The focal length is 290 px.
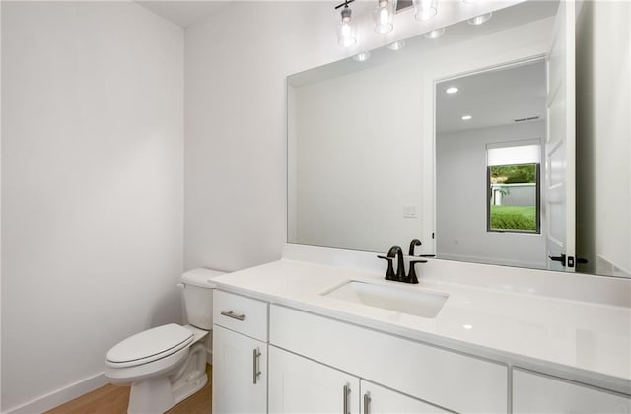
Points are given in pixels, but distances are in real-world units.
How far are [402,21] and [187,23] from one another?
178 centimetres

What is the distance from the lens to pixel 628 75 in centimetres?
83

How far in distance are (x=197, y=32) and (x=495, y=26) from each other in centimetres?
208

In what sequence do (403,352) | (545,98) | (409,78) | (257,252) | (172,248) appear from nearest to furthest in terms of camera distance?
1. (403,352)
2. (545,98)
3. (409,78)
4. (257,252)
5. (172,248)

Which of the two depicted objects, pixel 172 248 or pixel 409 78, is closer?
pixel 409 78

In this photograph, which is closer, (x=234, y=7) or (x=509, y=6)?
(x=509, y=6)

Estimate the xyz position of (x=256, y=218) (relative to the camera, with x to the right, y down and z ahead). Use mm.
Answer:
(-390, 75, 1920)

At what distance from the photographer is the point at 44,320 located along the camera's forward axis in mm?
1663

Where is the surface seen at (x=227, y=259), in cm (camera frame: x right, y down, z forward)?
(-64, 38, 208)

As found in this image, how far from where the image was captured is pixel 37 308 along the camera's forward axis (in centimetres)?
164

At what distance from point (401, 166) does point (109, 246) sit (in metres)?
1.93

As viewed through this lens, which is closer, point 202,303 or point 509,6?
point 509,6

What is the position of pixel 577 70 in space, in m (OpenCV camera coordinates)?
(0.99, -0.52, 1.10)

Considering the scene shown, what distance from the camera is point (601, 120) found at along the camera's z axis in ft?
3.16

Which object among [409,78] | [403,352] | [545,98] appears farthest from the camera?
[409,78]

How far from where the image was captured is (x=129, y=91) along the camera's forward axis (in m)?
2.03

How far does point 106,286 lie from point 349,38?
2142 mm

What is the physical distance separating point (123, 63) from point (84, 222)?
3.64 ft

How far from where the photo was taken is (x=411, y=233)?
4.53 ft

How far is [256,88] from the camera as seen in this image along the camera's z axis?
1910 millimetres

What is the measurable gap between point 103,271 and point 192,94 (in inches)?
57.2

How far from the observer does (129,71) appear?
6.66 ft

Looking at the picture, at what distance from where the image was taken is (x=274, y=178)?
6.02ft
